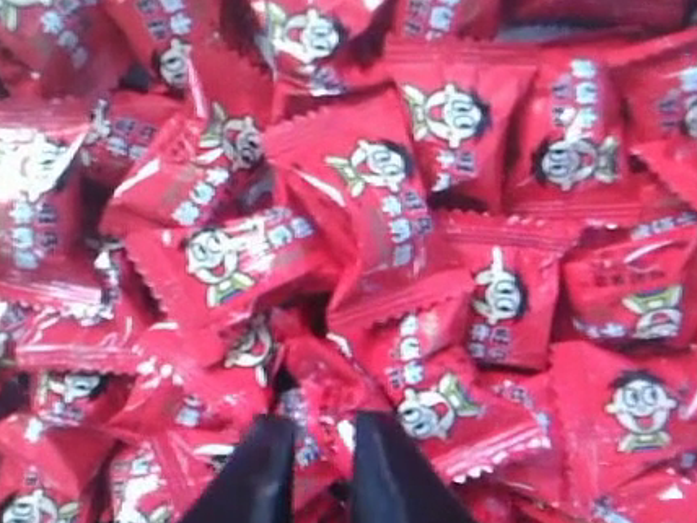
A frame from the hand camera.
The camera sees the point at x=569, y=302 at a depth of 0.165 m.
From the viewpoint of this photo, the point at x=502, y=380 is 0.169 m away.
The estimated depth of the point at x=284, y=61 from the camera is 0.152 m.
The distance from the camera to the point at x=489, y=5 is 0.152 m.
